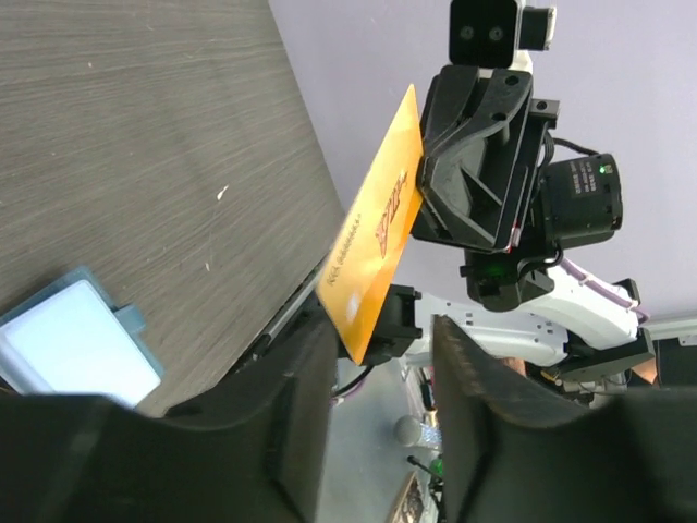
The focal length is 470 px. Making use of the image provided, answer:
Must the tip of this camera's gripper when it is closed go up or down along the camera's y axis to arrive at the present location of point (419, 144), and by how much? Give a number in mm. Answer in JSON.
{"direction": "up", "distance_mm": 65}

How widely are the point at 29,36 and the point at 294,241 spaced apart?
0.347m

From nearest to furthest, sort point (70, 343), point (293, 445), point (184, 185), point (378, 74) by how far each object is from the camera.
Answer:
1. point (293, 445)
2. point (70, 343)
3. point (184, 185)
4. point (378, 74)

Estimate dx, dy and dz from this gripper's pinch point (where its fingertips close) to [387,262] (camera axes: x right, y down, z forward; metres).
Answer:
(0.004, -0.019, 0.023)

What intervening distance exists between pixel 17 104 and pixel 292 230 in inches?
13.42

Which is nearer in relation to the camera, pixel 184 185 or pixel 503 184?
pixel 503 184

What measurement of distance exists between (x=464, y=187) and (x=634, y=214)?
24.10 inches

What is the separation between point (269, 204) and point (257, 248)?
0.230 feet

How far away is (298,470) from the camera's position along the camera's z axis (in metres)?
0.091

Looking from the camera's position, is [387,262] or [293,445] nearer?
[293,445]

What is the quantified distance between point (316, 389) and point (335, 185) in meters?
0.729

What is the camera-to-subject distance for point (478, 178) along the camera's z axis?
9.89 inches

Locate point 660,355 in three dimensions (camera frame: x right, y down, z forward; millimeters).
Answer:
(618, 187, 874)

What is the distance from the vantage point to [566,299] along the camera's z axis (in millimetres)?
428

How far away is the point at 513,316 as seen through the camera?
53.9 centimetres

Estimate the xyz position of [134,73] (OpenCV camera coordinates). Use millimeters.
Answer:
(-191, -169, 439)

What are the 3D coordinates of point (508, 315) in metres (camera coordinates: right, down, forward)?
(0.188, 0.064, 0.540)

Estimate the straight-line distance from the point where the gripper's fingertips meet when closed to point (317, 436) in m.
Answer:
0.046

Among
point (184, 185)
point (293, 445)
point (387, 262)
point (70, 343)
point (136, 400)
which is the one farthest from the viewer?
point (184, 185)

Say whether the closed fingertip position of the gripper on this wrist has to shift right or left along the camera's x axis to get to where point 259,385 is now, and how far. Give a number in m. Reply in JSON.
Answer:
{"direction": "left", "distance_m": 0.026}

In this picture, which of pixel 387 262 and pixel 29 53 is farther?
pixel 29 53

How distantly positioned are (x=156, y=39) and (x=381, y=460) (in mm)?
642

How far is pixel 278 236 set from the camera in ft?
1.970

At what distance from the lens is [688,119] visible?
2.040 ft

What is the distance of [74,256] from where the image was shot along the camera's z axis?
353 millimetres

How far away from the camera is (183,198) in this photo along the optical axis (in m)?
0.464

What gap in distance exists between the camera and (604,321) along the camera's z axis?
0.461 meters
